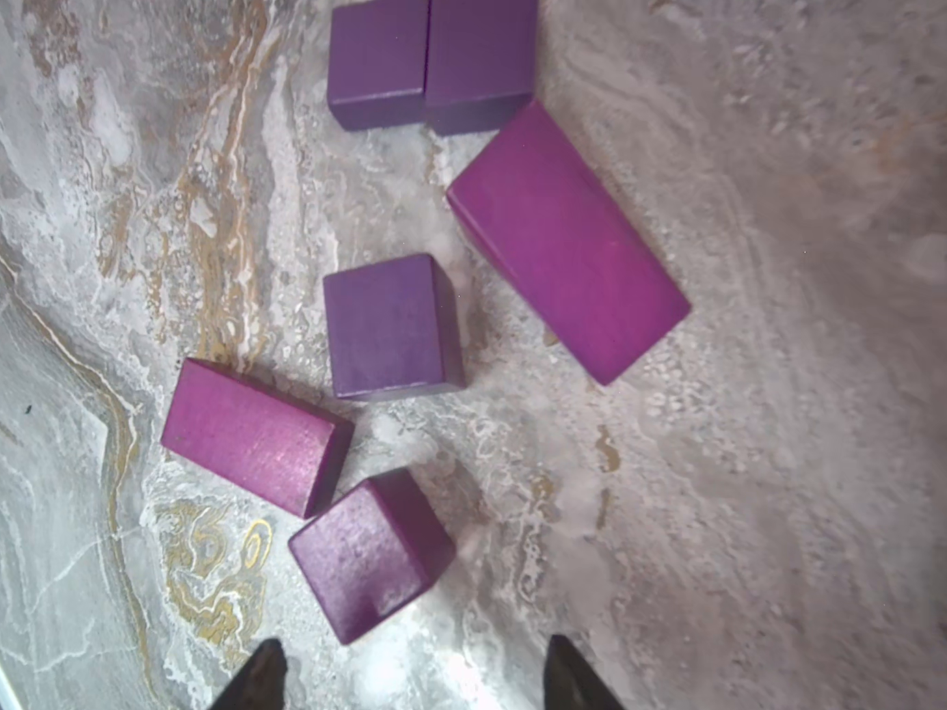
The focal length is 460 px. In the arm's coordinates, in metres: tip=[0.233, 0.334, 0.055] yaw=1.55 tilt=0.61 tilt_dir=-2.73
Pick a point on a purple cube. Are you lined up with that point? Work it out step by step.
Purple cube: pixel (369, 553)
Spot straight below the gripper: (450, 598)
Error right in the picture: about -0.014 m
Error up in the picture: about 0.018 m
Picture right, in the arm's axes = (cos(yaw), sin(yaw)) = (cos(1.55), sin(1.55)) = (0.021, 1.000)
Picture up, in the arm's axes = (-sin(yaw), cos(yaw)) = (-1.000, 0.021)
Move = error right * picture right + error up * picture up = -0.014 * (0.021, 1.000) + 0.018 * (-1.000, 0.021) = (-0.018, -0.014) m
New position = tip + move = (0.233, 0.334) + (-0.018, -0.014) = (0.215, 0.320) m
Length of the move = sqrt((-0.018)^2 + (-0.014)^2) = 0.023 m
Lined up (within 0.02 m)? 0.023 >= 0.02, so no
